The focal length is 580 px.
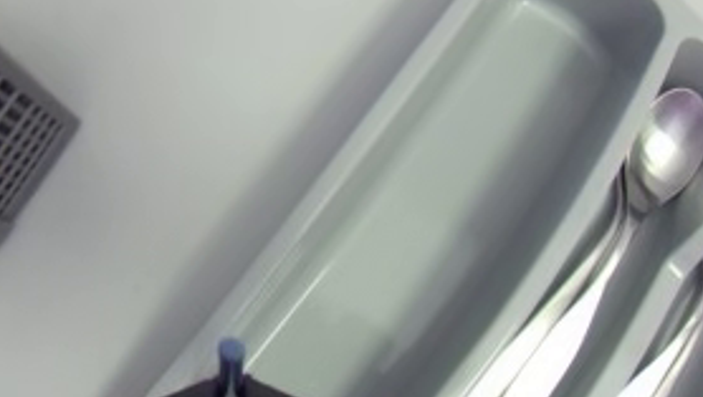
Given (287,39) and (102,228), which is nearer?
(102,228)

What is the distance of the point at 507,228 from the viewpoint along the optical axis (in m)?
0.260

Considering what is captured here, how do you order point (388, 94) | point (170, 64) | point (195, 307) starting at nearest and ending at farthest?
point (388, 94)
point (195, 307)
point (170, 64)

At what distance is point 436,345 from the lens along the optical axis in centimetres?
24.0

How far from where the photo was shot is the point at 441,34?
0.220m

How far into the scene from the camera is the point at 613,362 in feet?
0.747

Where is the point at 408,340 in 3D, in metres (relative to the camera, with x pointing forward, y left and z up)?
(0.246, -0.026, -0.061)

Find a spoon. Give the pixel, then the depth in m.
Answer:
(603, 259), 0.255 m

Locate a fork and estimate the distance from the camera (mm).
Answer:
(694, 322), 252 mm

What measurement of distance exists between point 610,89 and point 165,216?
0.728ft

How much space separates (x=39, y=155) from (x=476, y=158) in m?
0.206

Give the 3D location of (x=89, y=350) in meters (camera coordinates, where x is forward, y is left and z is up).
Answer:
(0.238, 0.119, -0.070)

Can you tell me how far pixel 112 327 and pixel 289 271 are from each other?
3.48 inches

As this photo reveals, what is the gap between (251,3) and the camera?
11.05 inches

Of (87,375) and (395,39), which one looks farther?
(395,39)

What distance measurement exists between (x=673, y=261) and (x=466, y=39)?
0.138 m

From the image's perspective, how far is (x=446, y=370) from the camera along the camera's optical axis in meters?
0.208

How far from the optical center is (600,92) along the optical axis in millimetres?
272

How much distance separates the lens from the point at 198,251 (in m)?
0.251
